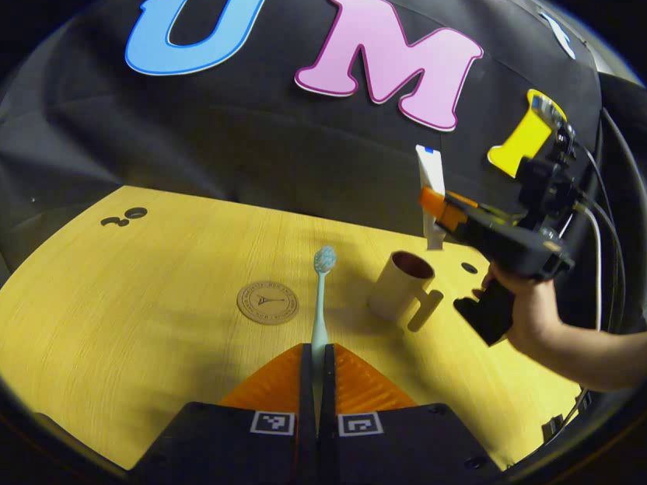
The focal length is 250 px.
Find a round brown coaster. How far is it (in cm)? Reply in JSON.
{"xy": [267, 302], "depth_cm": 32.8}
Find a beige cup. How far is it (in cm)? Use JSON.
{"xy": [400, 286], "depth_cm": 31.6}
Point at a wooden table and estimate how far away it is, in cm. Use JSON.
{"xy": [134, 311], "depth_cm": 24.2}
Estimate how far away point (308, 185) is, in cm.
54.8
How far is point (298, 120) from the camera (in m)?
0.437
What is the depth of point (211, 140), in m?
0.448
